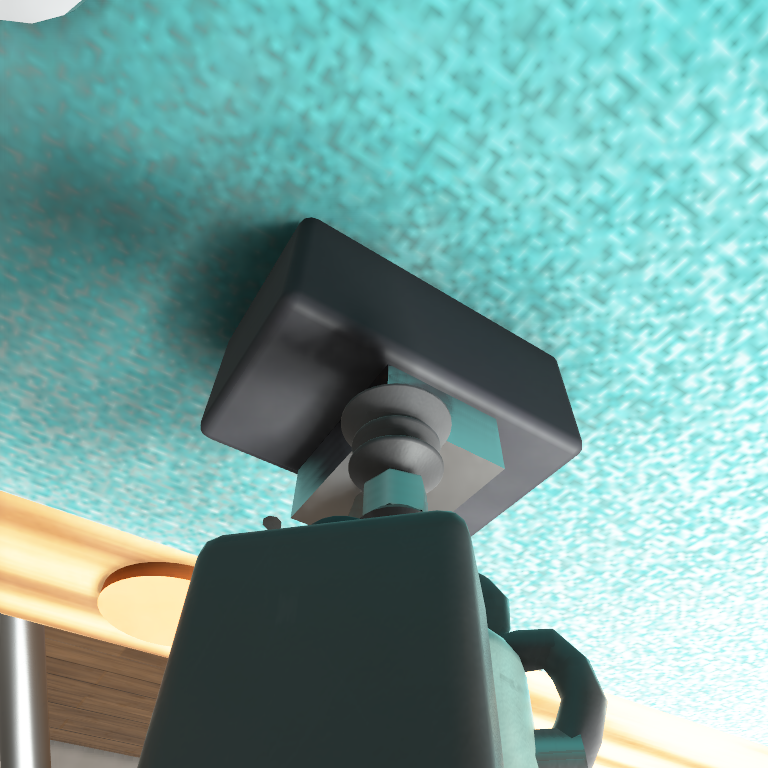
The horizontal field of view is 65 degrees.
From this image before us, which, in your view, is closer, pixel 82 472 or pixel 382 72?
pixel 382 72

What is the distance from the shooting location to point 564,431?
0.573ft

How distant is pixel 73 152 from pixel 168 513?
0.162 metres

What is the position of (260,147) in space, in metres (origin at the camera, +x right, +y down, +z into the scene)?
(-0.033, -0.063, 0.160)

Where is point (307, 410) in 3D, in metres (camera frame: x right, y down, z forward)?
(-0.021, 0.007, 0.166)

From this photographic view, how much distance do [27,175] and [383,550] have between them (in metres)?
0.162

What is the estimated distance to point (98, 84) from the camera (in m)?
0.150

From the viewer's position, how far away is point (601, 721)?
3.24 inches

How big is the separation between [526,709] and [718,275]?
0.501 feet

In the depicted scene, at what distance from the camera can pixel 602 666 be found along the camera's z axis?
1.193 ft

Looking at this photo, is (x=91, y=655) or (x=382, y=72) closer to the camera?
(x=382, y=72)

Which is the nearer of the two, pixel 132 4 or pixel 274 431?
pixel 132 4

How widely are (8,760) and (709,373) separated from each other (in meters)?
0.865

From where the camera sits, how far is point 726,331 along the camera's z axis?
19.7cm

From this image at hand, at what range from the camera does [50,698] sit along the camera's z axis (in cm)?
233.9

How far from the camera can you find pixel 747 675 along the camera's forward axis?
369 mm

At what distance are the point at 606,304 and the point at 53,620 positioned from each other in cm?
35.3

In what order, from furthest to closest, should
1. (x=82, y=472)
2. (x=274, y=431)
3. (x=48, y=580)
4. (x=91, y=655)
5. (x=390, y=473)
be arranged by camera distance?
(x=91, y=655) > (x=48, y=580) > (x=82, y=472) > (x=274, y=431) > (x=390, y=473)

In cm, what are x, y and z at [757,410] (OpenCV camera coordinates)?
(13.8, 1.0, 22.1)

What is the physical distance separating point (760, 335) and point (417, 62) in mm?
142

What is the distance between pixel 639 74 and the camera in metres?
0.147

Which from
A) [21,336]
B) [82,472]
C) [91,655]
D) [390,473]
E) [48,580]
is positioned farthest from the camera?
[91,655]

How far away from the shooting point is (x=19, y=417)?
0.753ft
